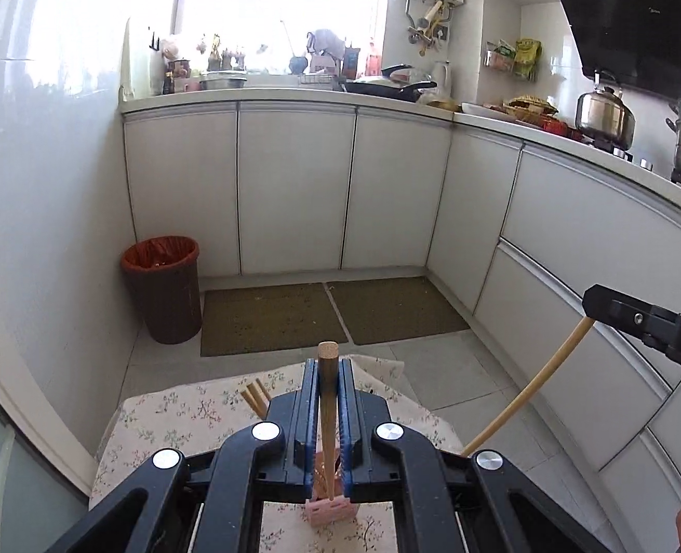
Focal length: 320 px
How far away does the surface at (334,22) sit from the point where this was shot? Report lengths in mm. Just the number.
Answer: 1310
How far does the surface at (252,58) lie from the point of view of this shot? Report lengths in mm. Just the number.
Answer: 1286
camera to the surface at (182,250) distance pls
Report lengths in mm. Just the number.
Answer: 993
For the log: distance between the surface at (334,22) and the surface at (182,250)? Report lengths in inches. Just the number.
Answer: 55.1
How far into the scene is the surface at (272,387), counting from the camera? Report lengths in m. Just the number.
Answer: 0.533
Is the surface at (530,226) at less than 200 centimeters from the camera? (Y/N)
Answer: Y
